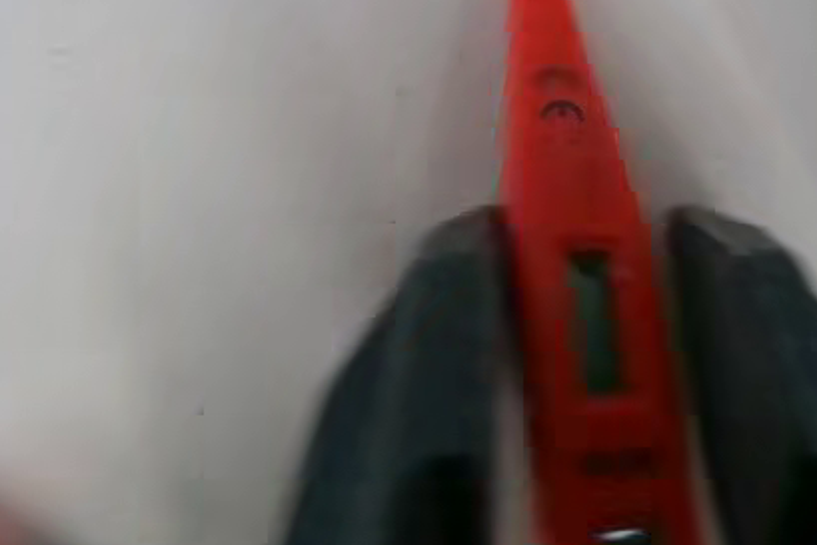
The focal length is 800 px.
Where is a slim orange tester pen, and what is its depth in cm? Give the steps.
Location: (560, 170)
Edges: (511, 253), (650, 238)
Span in pixels = √((650 − 511)² + (253 − 238)²) = 140 px
Real span ≈ 1.5 cm
Distance = focal length × real span ÷ span in pixels = 800 × 1.5 ÷ 140 = 8.6 cm
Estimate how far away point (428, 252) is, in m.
0.083
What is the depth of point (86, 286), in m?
0.099
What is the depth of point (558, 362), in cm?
8.0
